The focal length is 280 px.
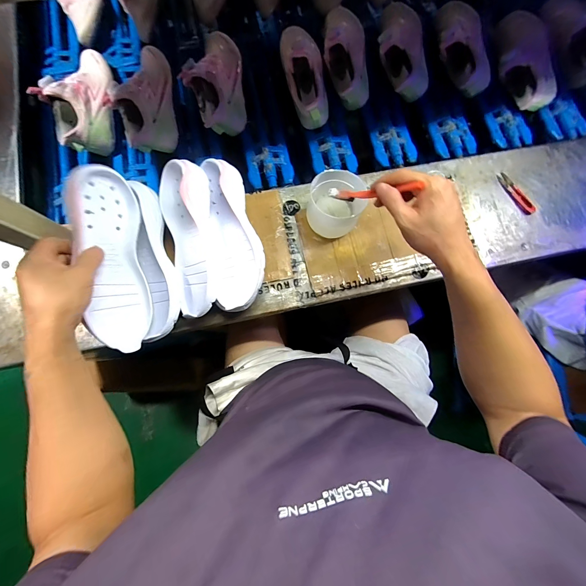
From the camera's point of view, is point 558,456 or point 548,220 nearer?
point 558,456

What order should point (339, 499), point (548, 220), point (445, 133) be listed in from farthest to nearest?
point (445, 133) > point (548, 220) > point (339, 499)

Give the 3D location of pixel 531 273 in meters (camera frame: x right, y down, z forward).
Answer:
(0.627, -0.052, 0.712)

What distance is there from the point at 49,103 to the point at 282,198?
48.5 centimetres

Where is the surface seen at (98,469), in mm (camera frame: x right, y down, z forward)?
(-213, 193, 313)

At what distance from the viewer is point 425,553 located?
0.154 metres

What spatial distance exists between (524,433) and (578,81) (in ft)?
2.644

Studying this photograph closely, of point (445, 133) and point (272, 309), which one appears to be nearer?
point (272, 309)

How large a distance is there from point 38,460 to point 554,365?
1008 millimetres

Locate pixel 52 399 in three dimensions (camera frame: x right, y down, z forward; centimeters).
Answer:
(-25.6, 11.3, 30.4)

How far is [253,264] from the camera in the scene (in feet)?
1.485

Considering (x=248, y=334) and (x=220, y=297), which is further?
(x=248, y=334)

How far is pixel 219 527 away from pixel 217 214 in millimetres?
414

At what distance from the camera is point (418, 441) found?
0.260m

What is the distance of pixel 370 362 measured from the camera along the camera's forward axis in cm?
58.1

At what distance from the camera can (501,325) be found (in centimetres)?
31.4

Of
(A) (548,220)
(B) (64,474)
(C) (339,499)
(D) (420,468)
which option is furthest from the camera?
(A) (548,220)

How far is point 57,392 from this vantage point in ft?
1.004

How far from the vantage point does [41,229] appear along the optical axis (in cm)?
38.0

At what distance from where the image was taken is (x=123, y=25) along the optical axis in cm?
65.3

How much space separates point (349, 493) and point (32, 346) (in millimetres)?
339

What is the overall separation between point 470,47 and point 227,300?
2.414 ft

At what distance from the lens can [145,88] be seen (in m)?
0.545
